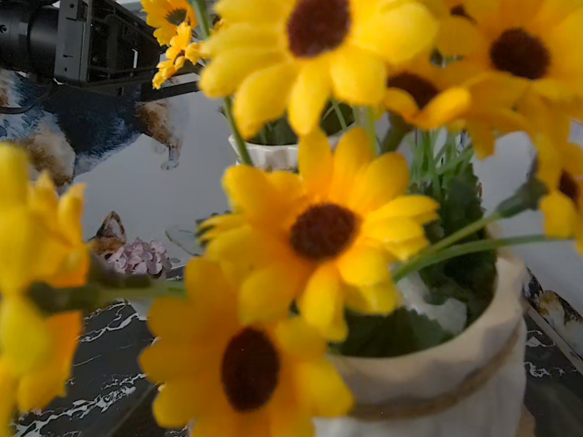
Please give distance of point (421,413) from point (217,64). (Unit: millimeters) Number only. 85
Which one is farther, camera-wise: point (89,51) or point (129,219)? point (129,219)
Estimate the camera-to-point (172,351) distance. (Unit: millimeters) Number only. 71
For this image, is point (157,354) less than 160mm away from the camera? Yes.
